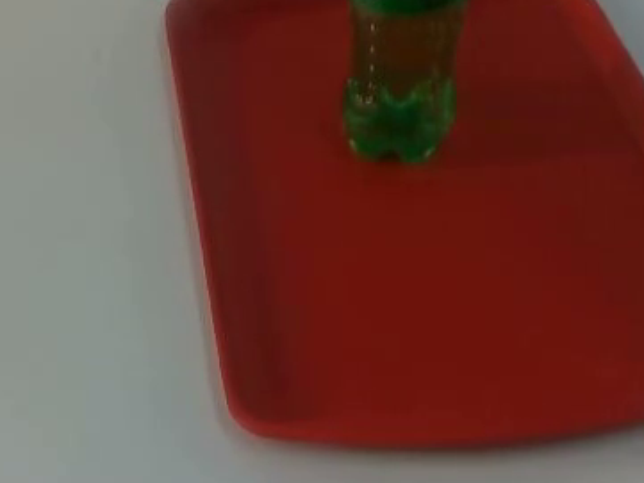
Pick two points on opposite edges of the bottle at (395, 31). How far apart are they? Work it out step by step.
True size ≈ 5.1 cm
Edge pixels: (354, 30), (459, 34)
Size in pixels = √((459 - 354)² + (34 - 30)²) = 105 px
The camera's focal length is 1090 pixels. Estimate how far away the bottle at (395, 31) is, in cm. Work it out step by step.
Depth = focal length · true size / size in pixels = 1090 · 5.1 / 105 = 52.9 cm
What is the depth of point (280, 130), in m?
0.606
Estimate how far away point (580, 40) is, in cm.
64.8
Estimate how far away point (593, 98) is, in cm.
61.4
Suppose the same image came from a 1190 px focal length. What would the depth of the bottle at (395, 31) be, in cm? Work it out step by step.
Depth = focal length · true size / size in pixels = 1190 · 5.1 / 105 = 57.8 cm
